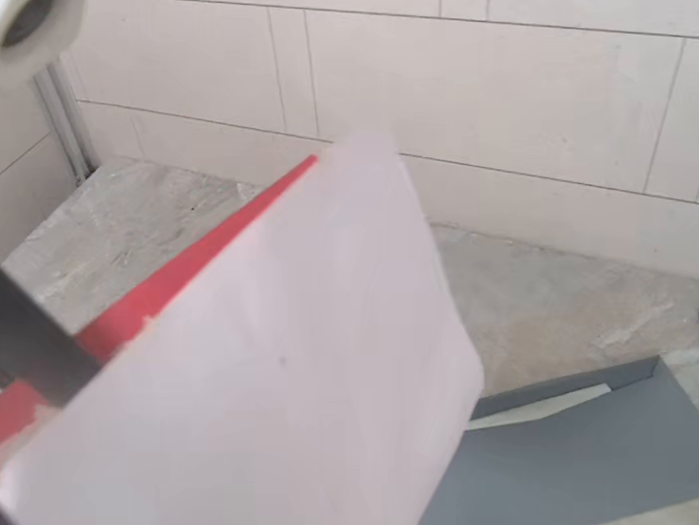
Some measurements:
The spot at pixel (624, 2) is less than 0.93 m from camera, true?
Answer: yes
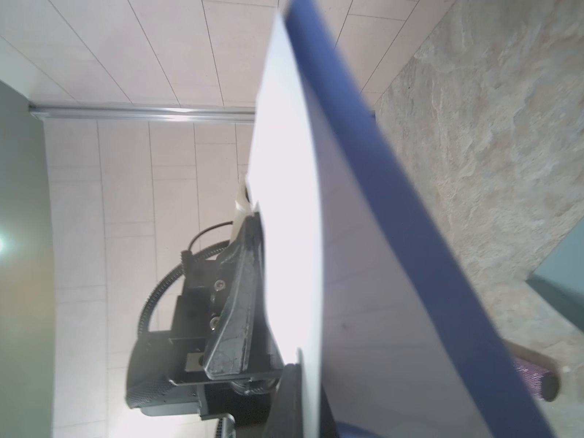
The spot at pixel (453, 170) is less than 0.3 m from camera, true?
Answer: no
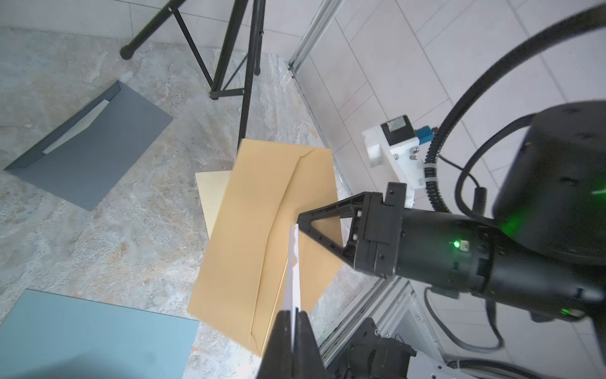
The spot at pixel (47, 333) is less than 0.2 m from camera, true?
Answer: no
